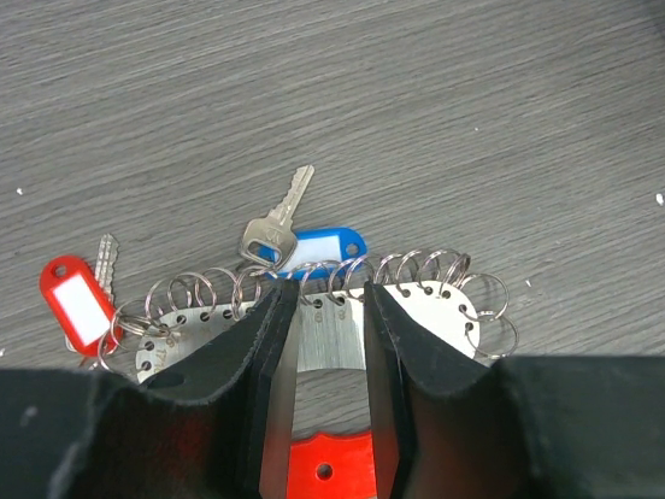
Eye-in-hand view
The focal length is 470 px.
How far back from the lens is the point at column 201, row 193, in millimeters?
~220 mm

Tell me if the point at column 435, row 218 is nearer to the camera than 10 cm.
no

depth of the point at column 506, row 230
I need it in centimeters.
~22.1 cm

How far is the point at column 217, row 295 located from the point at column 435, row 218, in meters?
~0.106 m

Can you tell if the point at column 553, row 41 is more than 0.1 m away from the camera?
yes

